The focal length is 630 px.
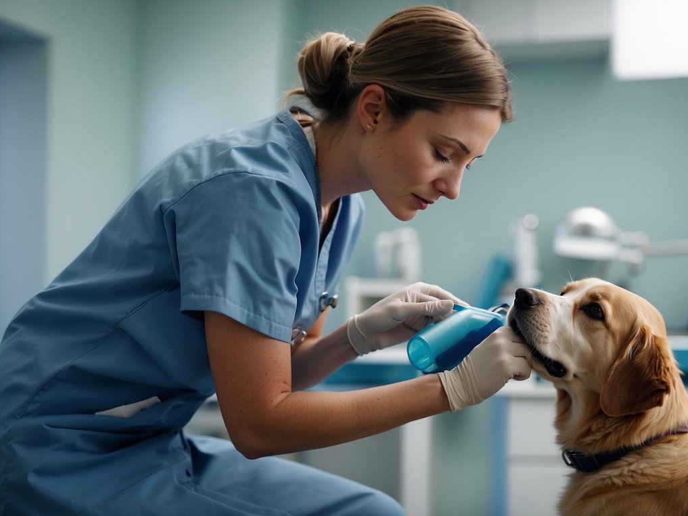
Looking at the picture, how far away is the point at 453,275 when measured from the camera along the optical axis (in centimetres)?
283

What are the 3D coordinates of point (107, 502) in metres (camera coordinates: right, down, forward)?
(-0.34, 0.35, 0.92)

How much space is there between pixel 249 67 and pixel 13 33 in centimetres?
90

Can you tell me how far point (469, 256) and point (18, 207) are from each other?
1.85 meters

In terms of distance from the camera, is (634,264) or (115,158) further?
(115,158)

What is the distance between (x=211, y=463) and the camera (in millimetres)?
1153

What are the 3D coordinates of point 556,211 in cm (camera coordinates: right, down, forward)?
(93, -20, 270)

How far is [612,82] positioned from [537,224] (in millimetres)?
687

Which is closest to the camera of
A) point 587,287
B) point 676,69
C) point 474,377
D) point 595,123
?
point 474,377

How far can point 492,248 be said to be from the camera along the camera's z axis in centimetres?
279

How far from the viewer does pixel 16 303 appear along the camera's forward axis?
2470 millimetres

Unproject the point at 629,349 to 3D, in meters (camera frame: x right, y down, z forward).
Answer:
(0.47, 0.15, 1.02)

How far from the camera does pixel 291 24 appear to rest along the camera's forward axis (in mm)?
2931

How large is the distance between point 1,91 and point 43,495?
81.2 inches

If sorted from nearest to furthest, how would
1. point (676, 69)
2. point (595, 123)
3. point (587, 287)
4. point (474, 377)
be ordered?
point (474, 377) → point (587, 287) → point (676, 69) → point (595, 123)

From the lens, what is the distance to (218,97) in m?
2.83

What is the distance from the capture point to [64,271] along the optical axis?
3.47 ft

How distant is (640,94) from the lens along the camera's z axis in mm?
2616

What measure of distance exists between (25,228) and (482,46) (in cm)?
206

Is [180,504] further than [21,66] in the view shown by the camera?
No

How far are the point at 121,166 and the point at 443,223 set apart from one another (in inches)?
57.3

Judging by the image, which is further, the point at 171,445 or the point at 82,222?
the point at 82,222

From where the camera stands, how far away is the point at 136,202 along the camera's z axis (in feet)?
3.29
